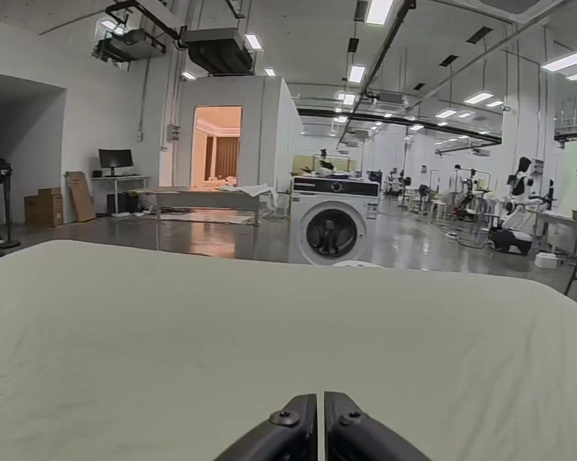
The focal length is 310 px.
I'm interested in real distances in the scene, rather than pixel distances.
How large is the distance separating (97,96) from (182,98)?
6.963 feet

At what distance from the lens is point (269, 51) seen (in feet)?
28.093

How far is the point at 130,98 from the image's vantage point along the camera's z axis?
618.0 centimetres

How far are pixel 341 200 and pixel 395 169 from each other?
6288mm

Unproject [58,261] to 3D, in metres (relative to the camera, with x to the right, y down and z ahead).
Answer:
(-0.782, 0.084, 0.892)

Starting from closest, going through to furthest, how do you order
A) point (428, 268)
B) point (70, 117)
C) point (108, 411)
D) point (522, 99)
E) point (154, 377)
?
point (108, 411) → point (154, 377) → point (428, 268) → point (70, 117) → point (522, 99)

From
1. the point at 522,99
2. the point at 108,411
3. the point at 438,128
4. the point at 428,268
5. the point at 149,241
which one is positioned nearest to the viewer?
the point at 108,411

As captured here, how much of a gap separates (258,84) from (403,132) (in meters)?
3.911

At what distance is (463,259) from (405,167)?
4.609m

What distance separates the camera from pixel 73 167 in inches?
192.91

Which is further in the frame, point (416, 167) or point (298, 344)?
point (416, 167)

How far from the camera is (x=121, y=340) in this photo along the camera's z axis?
0.494m

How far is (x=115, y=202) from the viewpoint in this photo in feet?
18.151

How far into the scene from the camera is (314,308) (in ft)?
2.214

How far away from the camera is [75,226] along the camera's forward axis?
14.950 feet

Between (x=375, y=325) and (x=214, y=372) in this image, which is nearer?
(x=214, y=372)

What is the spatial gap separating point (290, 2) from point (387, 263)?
7036 millimetres

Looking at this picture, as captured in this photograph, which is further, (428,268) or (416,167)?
(416,167)

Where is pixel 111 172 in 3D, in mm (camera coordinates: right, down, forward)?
(-3484, -1176, 5579)

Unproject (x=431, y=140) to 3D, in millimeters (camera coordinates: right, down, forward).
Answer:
(3624, -2404, 7417)

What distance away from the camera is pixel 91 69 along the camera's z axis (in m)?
4.813

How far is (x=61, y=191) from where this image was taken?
15.149ft

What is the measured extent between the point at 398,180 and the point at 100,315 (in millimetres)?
7919
